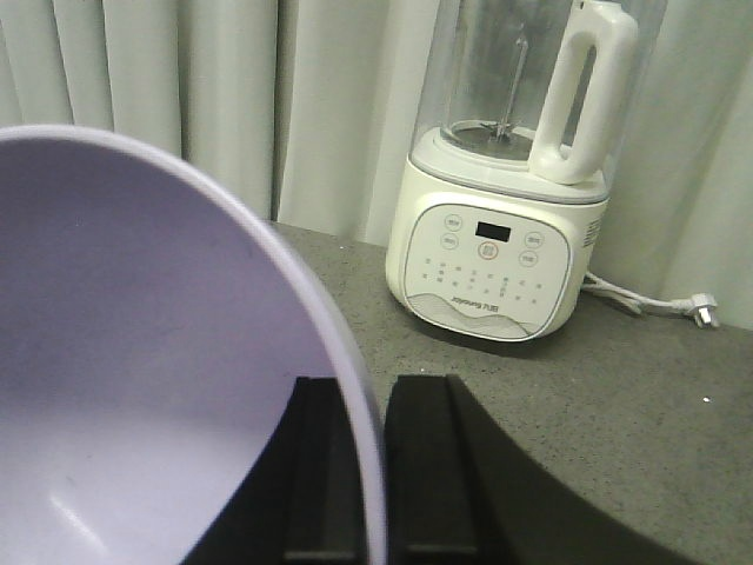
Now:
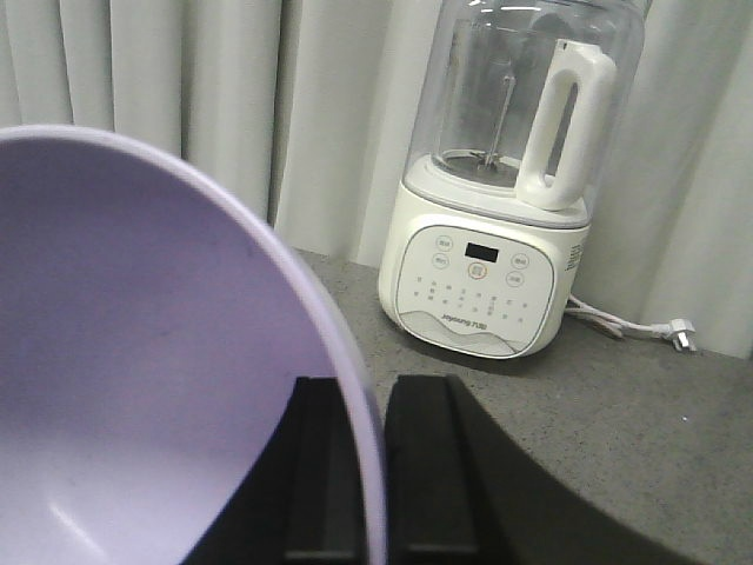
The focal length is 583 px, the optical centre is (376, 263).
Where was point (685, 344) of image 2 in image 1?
[707, 320]
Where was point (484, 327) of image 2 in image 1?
[495, 310]
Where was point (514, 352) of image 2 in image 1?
[528, 334]
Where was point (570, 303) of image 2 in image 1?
[586, 279]
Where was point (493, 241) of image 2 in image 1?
[505, 220]
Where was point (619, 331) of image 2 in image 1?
[638, 308]
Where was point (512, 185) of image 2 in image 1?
[525, 158]
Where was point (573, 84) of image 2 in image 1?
[591, 46]
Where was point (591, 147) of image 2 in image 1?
[610, 117]
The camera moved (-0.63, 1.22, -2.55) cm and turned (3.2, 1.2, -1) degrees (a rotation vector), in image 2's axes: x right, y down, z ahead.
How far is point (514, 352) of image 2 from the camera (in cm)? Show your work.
Same point in image 1: (528, 334)
Lens distortion: small
Without the rotation = (528, 334) rotated by (-3.2, -1.2, 1) degrees = (515, 369)
Shift in y = 369 - 352 = 17 px
Pixels from centre = 369 - 263 = 106 px
Depth = (focal length * move down - pixels from centre * move ahead) / shift = (583 * 1.22 - 106 * (-2.55)) / 17 = (711.26 - (-270.3)) / 17 = 981.56 / 17 = 57.7 cm
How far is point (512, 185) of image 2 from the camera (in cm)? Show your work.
Same point in image 1: (525, 158)
Lens distortion: small
Without the rotation = (525, 158) rotated by (-3.2, -1.2, 1) degrees = (512, 194)
Shift in y = 194 - 185 = 9 px, too small to triangulate
Depth by eye ~ 58.9 cm
